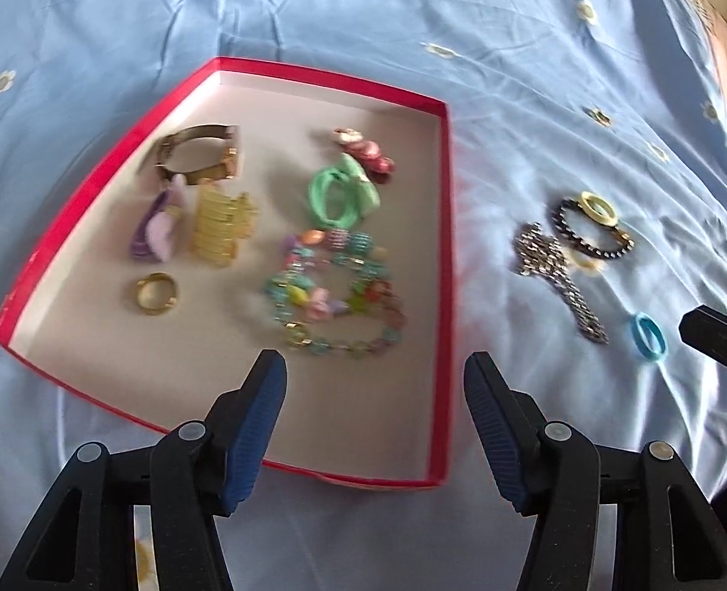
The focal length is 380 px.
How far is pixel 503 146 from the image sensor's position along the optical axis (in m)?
0.29

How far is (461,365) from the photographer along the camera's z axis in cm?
17.8

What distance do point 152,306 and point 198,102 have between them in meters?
0.19

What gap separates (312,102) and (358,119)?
0.04 metres

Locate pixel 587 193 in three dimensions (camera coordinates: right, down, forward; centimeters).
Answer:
(19.1, -8.4, 27.0)

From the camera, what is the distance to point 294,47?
32.0cm

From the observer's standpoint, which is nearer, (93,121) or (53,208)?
(53,208)

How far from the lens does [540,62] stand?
1.358 ft

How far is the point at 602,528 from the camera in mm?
132

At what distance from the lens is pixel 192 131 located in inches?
8.99

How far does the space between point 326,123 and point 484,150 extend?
0.13m

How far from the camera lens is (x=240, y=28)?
0.34 metres

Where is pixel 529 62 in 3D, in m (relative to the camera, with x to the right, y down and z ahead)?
(0.228, -0.314, 0.405)

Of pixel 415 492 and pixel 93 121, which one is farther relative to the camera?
pixel 93 121

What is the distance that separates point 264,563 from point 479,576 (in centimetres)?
8.9

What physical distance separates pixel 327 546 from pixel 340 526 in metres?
0.01

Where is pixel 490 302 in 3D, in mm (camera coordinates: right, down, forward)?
(71, 5, 202)

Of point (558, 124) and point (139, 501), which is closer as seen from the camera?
point (139, 501)

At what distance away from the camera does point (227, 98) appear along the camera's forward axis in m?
0.27

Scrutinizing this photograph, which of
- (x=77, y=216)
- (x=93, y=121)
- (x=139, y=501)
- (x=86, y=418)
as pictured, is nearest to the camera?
(x=139, y=501)

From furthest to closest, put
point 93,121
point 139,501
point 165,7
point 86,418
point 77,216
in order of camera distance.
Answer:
point 165,7
point 93,121
point 77,216
point 86,418
point 139,501

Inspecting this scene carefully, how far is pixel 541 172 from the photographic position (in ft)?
0.93

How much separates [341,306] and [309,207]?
0.07 m
